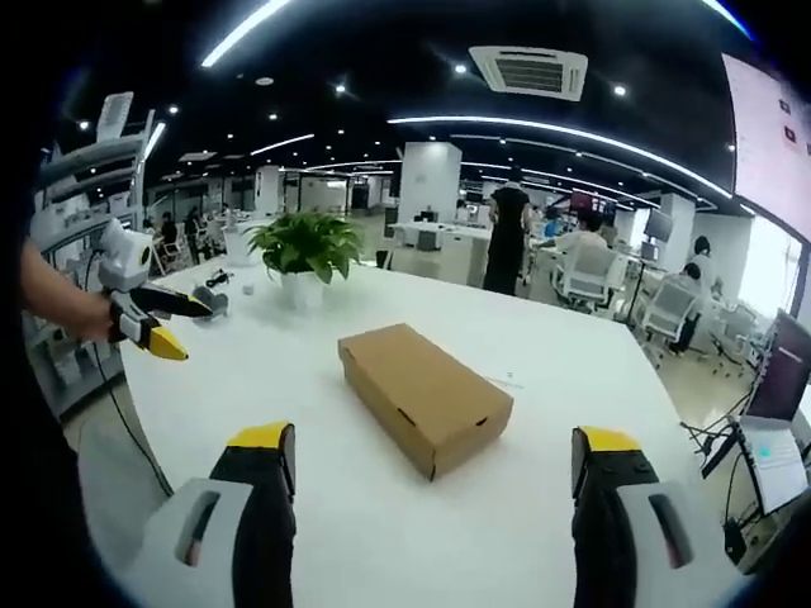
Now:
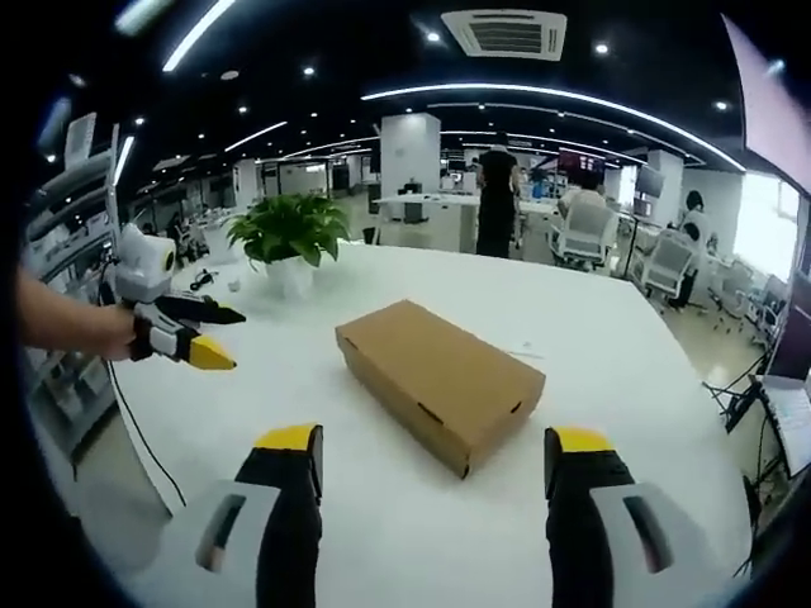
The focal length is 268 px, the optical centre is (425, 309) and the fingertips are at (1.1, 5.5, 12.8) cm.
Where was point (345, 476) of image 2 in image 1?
[326, 471]
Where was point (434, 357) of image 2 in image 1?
[417, 373]
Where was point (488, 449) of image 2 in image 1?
[456, 457]
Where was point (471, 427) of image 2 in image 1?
[438, 431]
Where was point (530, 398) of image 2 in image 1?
[498, 417]
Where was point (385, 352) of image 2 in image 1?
[377, 365]
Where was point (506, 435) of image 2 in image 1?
[476, 448]
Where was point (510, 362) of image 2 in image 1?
[482, 384]
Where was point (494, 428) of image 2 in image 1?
[459, 435]
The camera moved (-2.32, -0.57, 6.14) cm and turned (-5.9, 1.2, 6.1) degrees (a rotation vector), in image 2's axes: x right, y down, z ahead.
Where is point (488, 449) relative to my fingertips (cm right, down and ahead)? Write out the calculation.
Match in image 1: (456, 457)
Lens distortion: too large to triangulate
Depth by eye ≈ 27.7 cm
Right of the camera ≈ 7.3 cm
Down from the camera ≈ 16.4 cm
From the fingertips = (right, down, depth) - fingertips = (7.3, 16.4, 27.7) - (1.1, 5.5, 12.8) = (6.2, 10.9, 14.9) cm
If I closed now, would that point be between the fingertips? no
